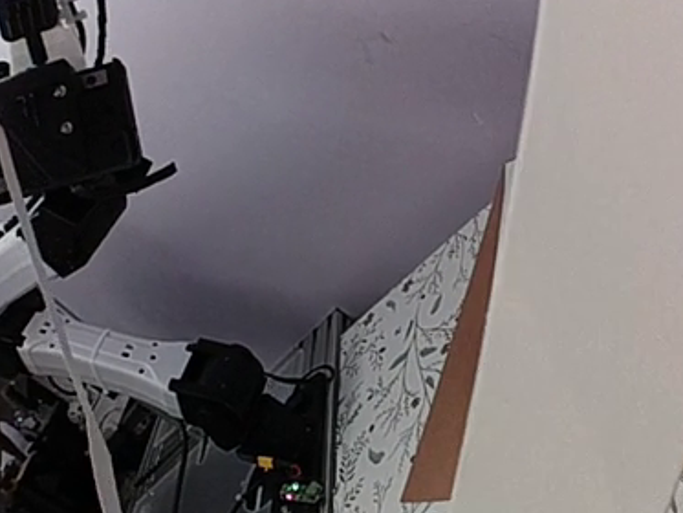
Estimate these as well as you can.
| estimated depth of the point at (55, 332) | 56.9cm |
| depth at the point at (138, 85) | 67.9cm |
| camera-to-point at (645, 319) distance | 5.5cm |
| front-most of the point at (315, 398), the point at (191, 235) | the point at (315, 398) |
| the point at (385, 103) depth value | 68.0cm |
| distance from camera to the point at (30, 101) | 30.4cm |
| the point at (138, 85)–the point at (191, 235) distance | 20.0cm |
